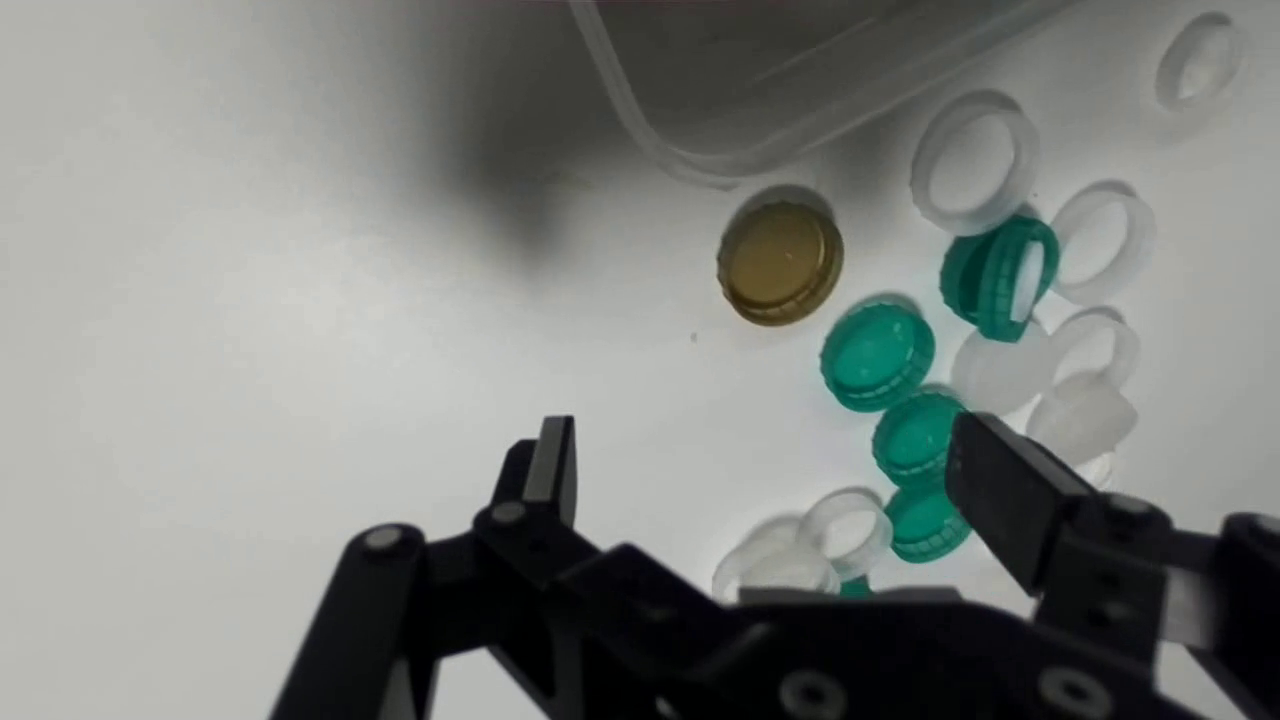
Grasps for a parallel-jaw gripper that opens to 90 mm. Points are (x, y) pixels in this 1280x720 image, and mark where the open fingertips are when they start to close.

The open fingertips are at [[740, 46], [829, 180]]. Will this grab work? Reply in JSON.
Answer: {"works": true}

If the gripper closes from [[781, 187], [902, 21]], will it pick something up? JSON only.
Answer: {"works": false, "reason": "slips"}

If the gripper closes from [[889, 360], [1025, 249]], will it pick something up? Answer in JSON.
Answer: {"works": false, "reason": "finger_hits_object"}

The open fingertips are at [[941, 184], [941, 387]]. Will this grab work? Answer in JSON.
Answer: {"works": false, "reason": "slips"}

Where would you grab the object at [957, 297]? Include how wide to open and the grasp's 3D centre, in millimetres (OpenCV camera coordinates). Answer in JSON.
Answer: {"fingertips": [[945, 347], [1049, 188]], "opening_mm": 62, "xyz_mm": [128, -31, 240]}

